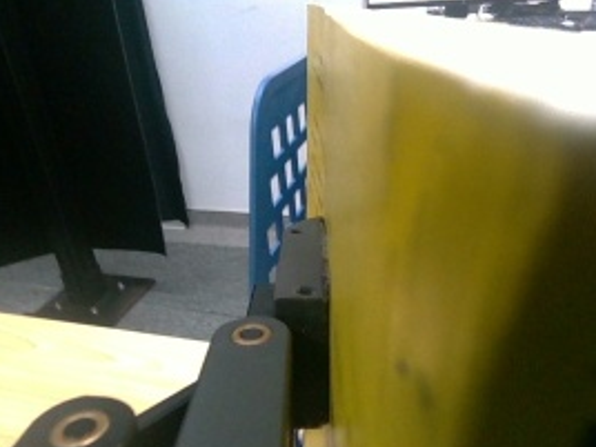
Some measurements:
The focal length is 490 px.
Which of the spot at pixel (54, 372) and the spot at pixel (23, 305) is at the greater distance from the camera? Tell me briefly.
It would be the spot at pixel (23, 305).
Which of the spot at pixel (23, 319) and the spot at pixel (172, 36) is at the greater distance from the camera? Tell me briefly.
It would be the spot at pixel (172, 36).
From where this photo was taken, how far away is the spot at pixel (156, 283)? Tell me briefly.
Maybe 177 centimeters.
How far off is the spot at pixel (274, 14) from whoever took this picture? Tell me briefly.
That's 161 centimeters.
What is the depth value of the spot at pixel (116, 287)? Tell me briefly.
I'd say 174 centimeters.
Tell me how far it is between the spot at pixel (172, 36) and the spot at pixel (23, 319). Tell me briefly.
It comes to 146 centimeters.
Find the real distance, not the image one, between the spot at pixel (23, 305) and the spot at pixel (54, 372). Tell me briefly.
141 centimeters
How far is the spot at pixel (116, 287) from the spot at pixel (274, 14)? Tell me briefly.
My estimate is 109 centimeters.
